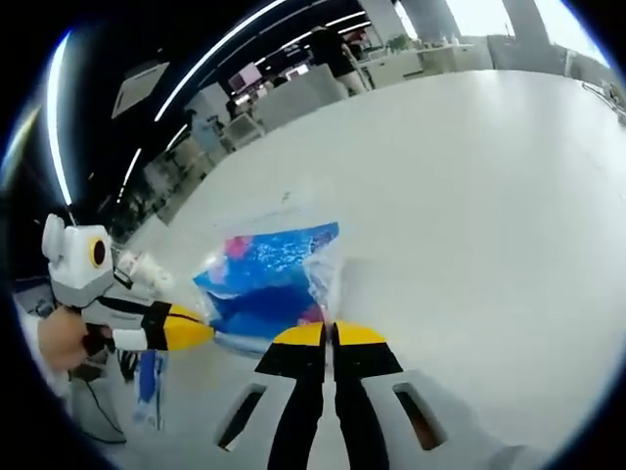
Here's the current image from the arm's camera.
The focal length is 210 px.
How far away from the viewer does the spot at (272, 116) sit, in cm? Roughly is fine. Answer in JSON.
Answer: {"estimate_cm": 95}
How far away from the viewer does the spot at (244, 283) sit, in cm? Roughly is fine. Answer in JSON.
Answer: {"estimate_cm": 15}
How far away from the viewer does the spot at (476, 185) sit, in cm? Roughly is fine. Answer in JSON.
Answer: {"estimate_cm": 16}
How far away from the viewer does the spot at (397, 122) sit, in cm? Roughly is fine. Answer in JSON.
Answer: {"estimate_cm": 33}
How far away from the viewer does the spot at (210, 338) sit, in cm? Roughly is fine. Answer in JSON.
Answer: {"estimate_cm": 14}
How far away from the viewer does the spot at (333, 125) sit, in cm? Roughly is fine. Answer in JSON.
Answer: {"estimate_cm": 46}
